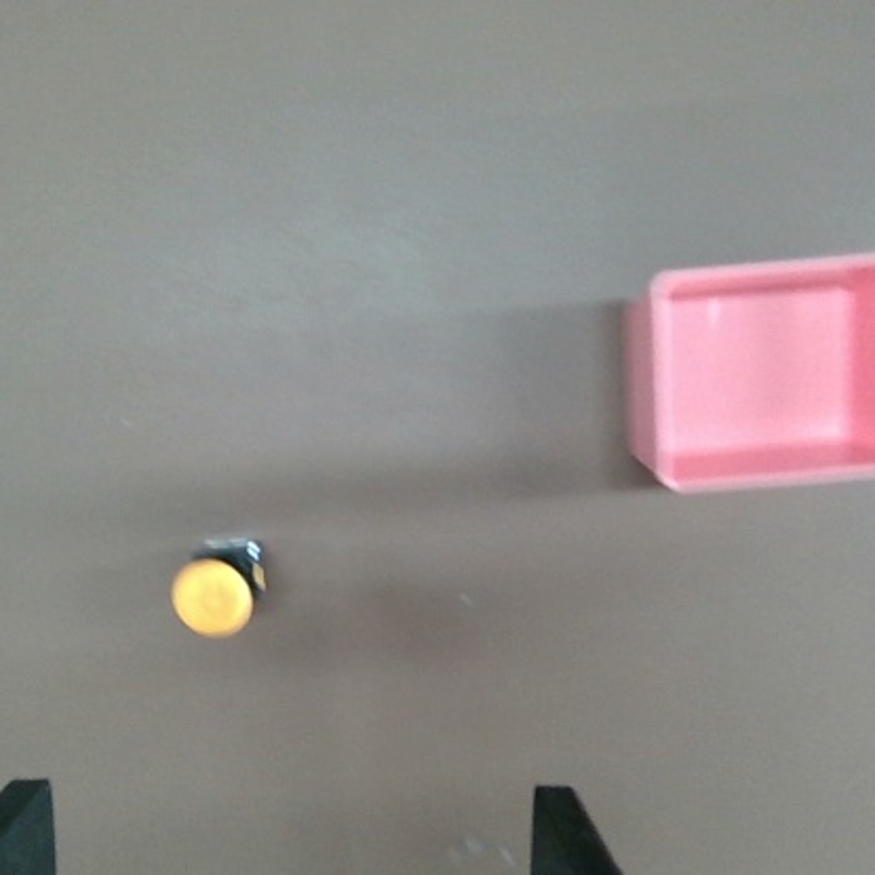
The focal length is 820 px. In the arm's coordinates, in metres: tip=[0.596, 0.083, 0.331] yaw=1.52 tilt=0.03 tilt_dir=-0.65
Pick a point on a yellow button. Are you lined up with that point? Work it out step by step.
Yellow button: at (211, 595)
Going straight down, the gripper lands at: (341, 530)
Gap right in the image ≈ -0.065 m
Gap up in the image ≈ -0.020 m
Image right, in the arm's axes = (cos(yaw), sin(yaw)) = (cos(1.52), sin(1.52)) = (0.051, 0.999)
Image up, in the arm's axes = (-sin(yaw), cos(yaw)) = (-0.999, 0.051)
Move = gap right * image right + gap up * image up = -0.065 * (0.051, 0.999) + (-0.020) * (-0.999, 0.051) = (0.017, -0.066) m
New position = tip + move = (0.596, 0.083) + (0.017, -0.066) = (0.613, 0.017) m
Distance to move = sqrt(0.017^2 + (-0.066)^2) = 0.068 m
Lined up (within 0.02 m)? 0.068 >= 0.02, so no
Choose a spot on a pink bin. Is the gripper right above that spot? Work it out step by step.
Pink bin: at (787, 370)
Going straight down, the gripper lands at: (341, 530)
Gap right in the image ≈ 0.264 m
Gap up in the image ≈ 0.093 m
Image right, in the arm's axes = (cos(yaw), sin(yaw)) = (cos(1.52), sin(1.52)) = (0.051, 0.999)
Image up, in the arm's axes = (-sin(yaw), cos(yaw)) = (-0.999, 0.051)
Move = gap right * image right + gap up * image up = 0.264 * (0.051, 0.999) + 0.093 * (-0.999, 0.051) = (-0.079, 0.268) m
New position = tip + move = (0.596, 0.083) + (-0.079, 0.268) = (0.517, 0.351) m
Distance to move = sqrt((-0.079)^2 + 0.268^2) = 0.279 m
Lined up (within 0.02 m)? 0.279 >= 0.02, so no
